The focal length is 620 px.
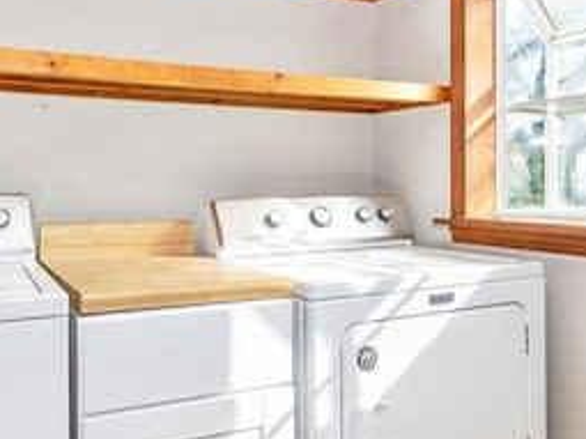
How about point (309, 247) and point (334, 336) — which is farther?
point (309, 247)

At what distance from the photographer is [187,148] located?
224cm

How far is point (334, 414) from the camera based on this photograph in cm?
149

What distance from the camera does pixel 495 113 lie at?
2227 millimetres

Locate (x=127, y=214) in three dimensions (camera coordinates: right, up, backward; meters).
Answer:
(-0.58, 0.02, -2.12)

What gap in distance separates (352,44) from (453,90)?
1.98 feet

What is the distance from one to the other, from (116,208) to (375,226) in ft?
3.07

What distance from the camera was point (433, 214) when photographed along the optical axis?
7.69ft

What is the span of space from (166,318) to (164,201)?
3.02 feet

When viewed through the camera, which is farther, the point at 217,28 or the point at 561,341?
the point at 217,28

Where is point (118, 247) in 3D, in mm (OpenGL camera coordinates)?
(-589, -91, -2042)

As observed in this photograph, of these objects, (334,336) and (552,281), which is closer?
(334,336)

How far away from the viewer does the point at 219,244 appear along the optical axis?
2.00 m

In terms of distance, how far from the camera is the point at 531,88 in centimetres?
222

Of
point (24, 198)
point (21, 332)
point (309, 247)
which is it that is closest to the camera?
point (21, 332)

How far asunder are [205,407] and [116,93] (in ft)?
3.68

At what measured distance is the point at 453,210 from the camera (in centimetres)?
221

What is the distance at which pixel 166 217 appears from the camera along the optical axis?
7.20 feet

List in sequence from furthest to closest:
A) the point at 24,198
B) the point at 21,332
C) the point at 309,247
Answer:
1. the point at 309,247
2. the point at 24,198
3. the point at 21,332

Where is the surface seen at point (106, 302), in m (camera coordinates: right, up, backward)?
(-0.39, -0.17, -1.28)

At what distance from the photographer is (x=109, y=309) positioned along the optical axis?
4.21ft

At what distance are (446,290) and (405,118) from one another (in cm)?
100

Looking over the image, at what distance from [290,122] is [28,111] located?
38.6 inches
